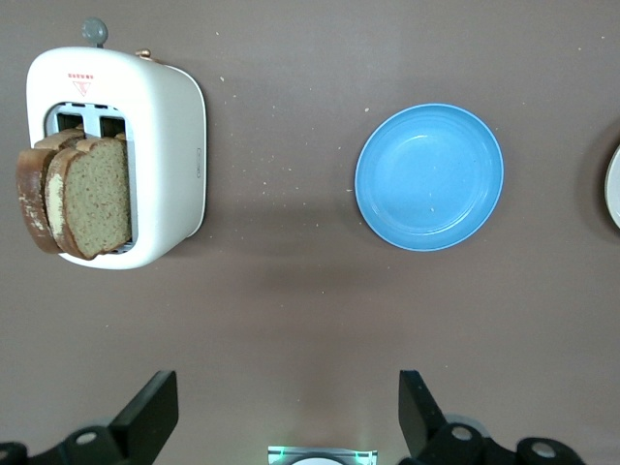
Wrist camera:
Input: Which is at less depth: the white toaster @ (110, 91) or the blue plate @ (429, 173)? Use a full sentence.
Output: Weighing the white toaster @ (110, 91) against the blue plate @ (429, 173) for camera distance, the nearer is the white toaster.
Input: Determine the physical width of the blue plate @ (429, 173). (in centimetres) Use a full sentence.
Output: The real-world width of the blue plate @ (429, 173) is close to 19.8cm.
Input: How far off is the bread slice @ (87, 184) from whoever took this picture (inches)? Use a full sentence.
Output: The distance between the lens and the bread slice @ (87, 184) is 13.1in.
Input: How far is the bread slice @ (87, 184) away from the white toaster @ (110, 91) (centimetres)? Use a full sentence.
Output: The 3D distance between the bread slice @ (87, 184) and the white toaster @ (110, 91) comes to 9.1cm.
